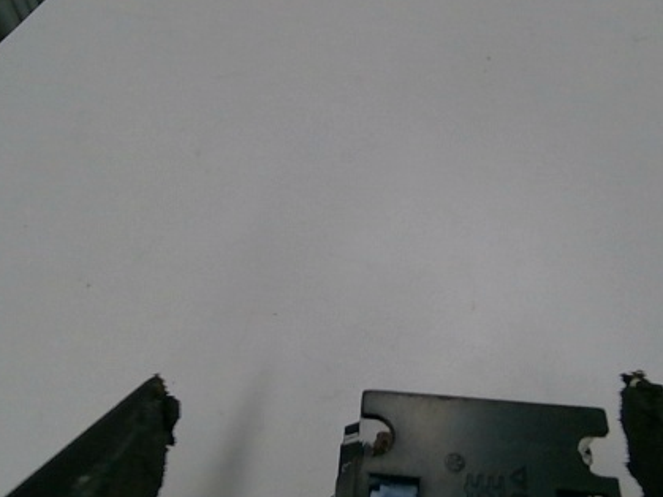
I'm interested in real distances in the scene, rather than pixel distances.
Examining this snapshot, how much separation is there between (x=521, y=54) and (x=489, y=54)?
0.048ft

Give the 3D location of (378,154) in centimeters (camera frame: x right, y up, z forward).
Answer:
(1.9, 3.7, 25.3)

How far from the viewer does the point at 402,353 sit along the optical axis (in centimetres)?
19.0

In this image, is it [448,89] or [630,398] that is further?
[448,89]

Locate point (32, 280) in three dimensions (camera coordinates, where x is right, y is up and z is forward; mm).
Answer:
(-103, -11, 218)

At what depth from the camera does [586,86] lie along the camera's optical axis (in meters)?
0.277

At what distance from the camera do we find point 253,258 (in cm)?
21.9

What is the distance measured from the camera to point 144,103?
286 millimetres

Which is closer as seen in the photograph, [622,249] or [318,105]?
[622,249]

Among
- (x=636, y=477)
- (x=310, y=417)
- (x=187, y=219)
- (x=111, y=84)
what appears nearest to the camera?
(x=636, y=477)

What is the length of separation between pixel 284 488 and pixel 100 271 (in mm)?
103

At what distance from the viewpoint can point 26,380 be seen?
19.0 centimetres

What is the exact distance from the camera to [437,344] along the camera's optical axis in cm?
19.1

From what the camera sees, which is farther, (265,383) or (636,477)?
(265,383)

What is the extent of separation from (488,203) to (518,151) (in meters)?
0.034

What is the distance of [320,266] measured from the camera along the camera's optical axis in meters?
0.215

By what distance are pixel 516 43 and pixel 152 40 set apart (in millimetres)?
180

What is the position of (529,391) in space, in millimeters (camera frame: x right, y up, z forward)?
(57, -41, 179)

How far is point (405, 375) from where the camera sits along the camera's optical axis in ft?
0.605

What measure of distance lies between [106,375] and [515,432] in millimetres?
141

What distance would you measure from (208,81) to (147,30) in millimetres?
63

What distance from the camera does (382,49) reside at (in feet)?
1.004

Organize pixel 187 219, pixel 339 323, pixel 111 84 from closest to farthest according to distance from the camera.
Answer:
pixel 339 323
pixel 187 219
pixel 111 84
